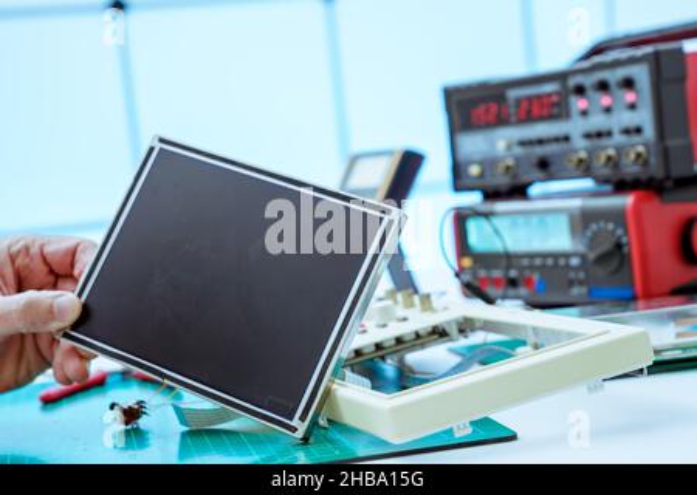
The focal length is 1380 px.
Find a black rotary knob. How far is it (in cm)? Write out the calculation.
Position in the image: (606, 251)
Endpoints: (600, 228), (612, 274)
Span in pixels = √((612 − 600)² + (274 − 228)²) = 48 px
Real span ≈ 4.6 cm
Distance = focal length × real span / span in pixels = 1380 × 4.6 / 48 = 132.2 cm
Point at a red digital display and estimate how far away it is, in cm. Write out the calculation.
Position in the image: (510, 110)
Endpoints: (459, 115), (563, 104)
Span in pixels = √((563 − 459)² + (115 − 104)²) = 105 px
Real span ≈ 11.0 cm
Distance = focal length × real span / span in pixels = 1380 × 11.0 / 105 = 144.6 cm
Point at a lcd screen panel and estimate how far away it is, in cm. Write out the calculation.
Position in the image: (231, 282)
Endpoints: (92, 266), (364, 297)
Span in pixels = √((364 − 92)² + (297 − 266)²) = 274 px
Real span ≈ 18.6 cm
Distance = focal length × real span / span in pixels = 1380 × 18.6 / 274 = 93.7 cm
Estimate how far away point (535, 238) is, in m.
1.389
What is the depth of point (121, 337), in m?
0.959
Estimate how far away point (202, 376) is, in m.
0.922
